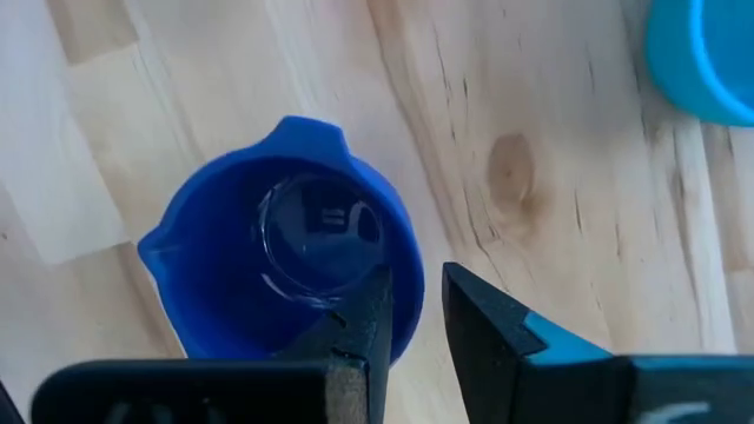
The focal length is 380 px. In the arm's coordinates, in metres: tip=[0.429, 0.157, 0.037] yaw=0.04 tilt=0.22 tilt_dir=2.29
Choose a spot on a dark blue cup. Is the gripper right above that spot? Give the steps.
Dark blue cup: at (286, 217)
Where the gripper would land: (422, 278)
Error right in the image ≈ -0.052 m
Error up in the image ≈ 0.010 m
Image right, in the arm's axes = (cos(yaw), sin(yaw)) = (cos(0.04), sin(0.04)) = (0.999, 0.040)
Image up, in the arm's axes = (-sin(yaw), cos(yaw)) = (-0.040, 0.999)
Move = error right × image right + error up × image up = -0.052 × (0.999, 0.040) + 0.010 × (-0.040, 0.999) = (-0.052, 0.008) m
Target = tip + move = (0.429, 0.157) + (-0.052, 0.008) = (0.377, 0.165) m
Length of the move = √((-0.052)² + 0.008²) = 0.053 m
Lined up (within 0.02 m)? 0.053 ≥ 0.02, so no
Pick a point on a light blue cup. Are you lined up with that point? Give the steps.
Light blue cup: at (705, 58)
Where the gripper would land: (422, 278)
Error right in the image ≈ 0.070 m
Error up in the image ≈ 0.059 m
Image right, in the arm's axes = (cos(yaw), sin(yaw)) = (cos(0.04), sin(0.04)) = (0.999, 0.040)
Image up, in the arm's axes = (-sin(yaw), cos(yaw)) = (-0.040, 0.999)
Move = error right × image right + error up × image up = 0.070 × (0.999, 0.040) + 0.059 × (-0.040, 0.999) = (0.068, 0.062) m
Target = tip + move = (0.429, 0.157) + (0.068, 0.062) = (0.497, 0.219) m
Length of the move = √(0.068² + 0.062²) = 0.092 m
Lined up (within 0.02 m)? 0.092 ≥ 0.02, so no
